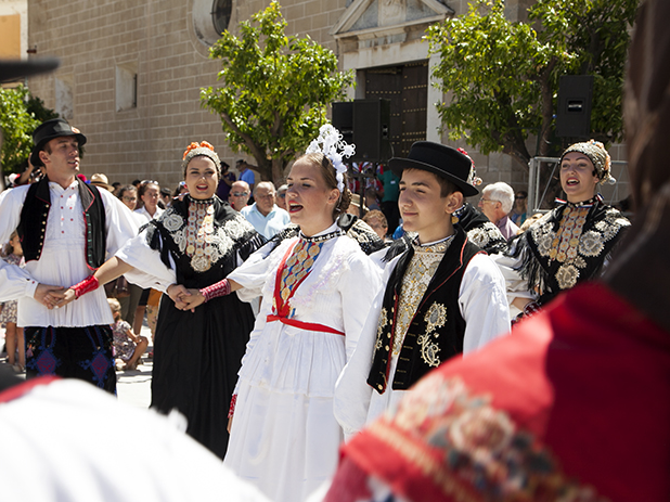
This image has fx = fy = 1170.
In this picture, how far from the camera is the woman with patterned headscarf at (181, 269) in cm? 424 centimeters
What's the distance from my viewpoint to the beaded necklace at (200, 232) in cm? 427 centimeters
Checking: how far is the point at (298, 359) from my camera right now in cm? 345 centimeters
What's the camera depth reading for the young man with black hat at (423, 292) in cm? 314 centimeters
From the woman with floral headdress at (298, 333), how far is the woman with patterned headscarf at (181, 269) in cm? 89 centimeters
If you measured straight from the young man with black hat at (423, 292) to the beaded necklace at (200, 232) with a ruler, what would you get in cm? 133 centimeters
Given the woman with floral headdress at (298, 333) and the point at (193, 208), return the one closer to the camera. the woman with floral headdress at (298, 333)
depth check: the point at (179, 375) vs the black felt hat at (438, 164), which is farther the point at (179, 375)
